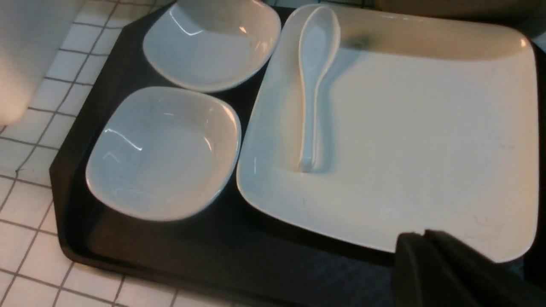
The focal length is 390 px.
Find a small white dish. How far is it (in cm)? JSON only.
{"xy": [165, 152], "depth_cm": 36.8}
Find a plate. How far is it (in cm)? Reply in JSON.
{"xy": [427, 163], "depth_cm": 33.9}
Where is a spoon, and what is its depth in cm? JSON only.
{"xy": [321, 31], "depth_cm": 40.2}
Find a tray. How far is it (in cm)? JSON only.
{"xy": [228, 254], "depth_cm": 32.1}
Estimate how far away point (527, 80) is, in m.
0.352
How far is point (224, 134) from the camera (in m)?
0.353
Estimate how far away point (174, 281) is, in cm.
31.5
